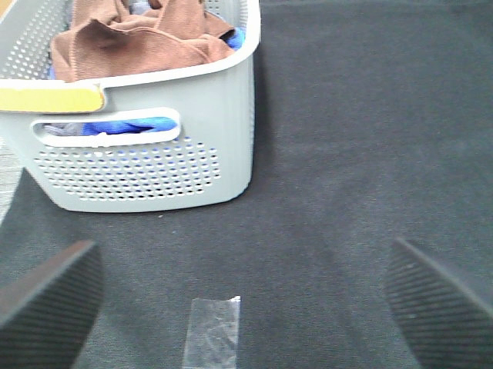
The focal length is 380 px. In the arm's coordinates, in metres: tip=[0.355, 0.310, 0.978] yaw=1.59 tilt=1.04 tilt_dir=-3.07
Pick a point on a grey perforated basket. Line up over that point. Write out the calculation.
Grey perforated basket: pixel (155, 85)
Spot straight below the gripper: below the image
Error right in the image ≈ -0.070 m
Error up in the image ≈ 0.173 m
Image right, in the arm's axes = (cos(yaw), sin(yaw)) = (cos(1.59), sin(1.59)) = (-0.019, 1.000)
Image up, in the arm's axes = (-sin(yaw), cos(yaw)) = (-1.000, -0.019)
Move = error right × image right + error up × image up = -0.070 × (-0.019, 1.000) + 0.173 × (-1.000, -0.019) = (-0.172, -0.073) m
Goal = tip + move = (0.355, 0.310) + (-0.172, -0.073) = (0.183, 0.237) m
Distance to move = √((-0.172)² + (-0.073)²) = 0.187 m
Lined up to begin with (within 0.02 m)? 0.187 ≥ 0.02, so no
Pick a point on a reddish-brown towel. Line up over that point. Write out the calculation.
Reddish-brown towel: pixel (139, 39)
Spot straight below the gripper: below the image
Error right in the image ≈ -0.133 m
Error up in the image ≈ 0.353 m
Image right, in the arm's axes = (cos(yaw), sin(yaw)) = (cos(1.59), sin(1.59)) = (-0.019, 1.000)
Image up, in the arm's axes = (-sin(yaw), cos(yaw)) = (-1.000, -0.019)
Move = error right × image right + error up × image up = -0.133 × (-0.019, 1.000) + 0.353 × (-1.000, -0.019) = (-0.350, -0.140) m
Goal = tip + move = (0.355, 0.310) + (-0.350, -0.140) = (0.005, 0.170) m
Distance to move = √((-0.350)² + (-0.140)²) = 0.377 m
Lined up to begin with (within 0.02 m)? 0.377 ≥ 0.02, so no
